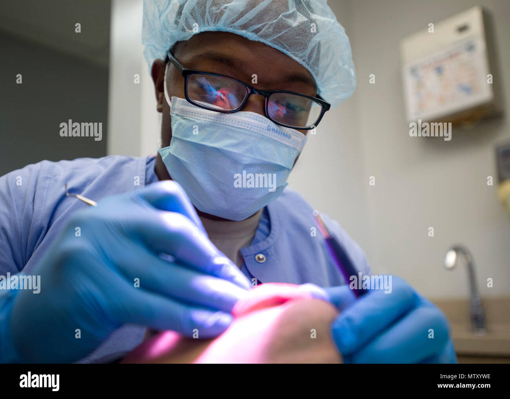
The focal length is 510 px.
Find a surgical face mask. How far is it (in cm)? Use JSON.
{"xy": [228, 158], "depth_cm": 46.9}
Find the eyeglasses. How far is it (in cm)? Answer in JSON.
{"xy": [240, 93], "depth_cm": 47.0}
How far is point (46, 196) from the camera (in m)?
0.474
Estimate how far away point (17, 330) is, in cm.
30.8
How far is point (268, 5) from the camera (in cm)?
47.6
